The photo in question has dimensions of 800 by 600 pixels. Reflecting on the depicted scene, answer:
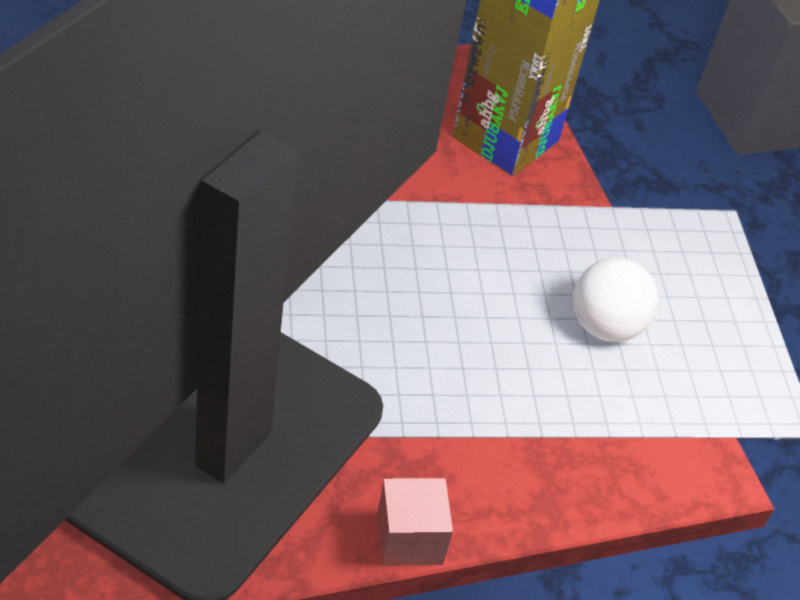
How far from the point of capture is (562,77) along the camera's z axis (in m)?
1.14

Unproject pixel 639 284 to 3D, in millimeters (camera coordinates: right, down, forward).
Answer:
(184, -12, 1024)

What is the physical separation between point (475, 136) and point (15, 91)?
0.68 m

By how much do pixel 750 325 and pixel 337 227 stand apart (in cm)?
37.3

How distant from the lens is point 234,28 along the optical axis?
0.68 m

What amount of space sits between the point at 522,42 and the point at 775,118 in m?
1.47

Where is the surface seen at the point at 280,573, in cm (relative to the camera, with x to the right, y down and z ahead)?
(-8.0, 18.2, 89.0)

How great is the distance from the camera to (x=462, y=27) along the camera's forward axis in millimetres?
2647

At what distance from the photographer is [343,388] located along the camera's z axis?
0.99m

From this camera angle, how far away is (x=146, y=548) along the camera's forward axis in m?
0.88

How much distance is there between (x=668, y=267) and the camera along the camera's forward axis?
113.1cm

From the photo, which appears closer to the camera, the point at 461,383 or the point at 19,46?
the point at 19,46

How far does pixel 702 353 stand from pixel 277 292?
15.78 inches

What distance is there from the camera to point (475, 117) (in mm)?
1176

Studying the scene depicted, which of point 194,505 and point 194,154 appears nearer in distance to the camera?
point 194,154

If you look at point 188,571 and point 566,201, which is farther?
point 566,201

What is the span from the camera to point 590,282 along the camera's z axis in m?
1.03
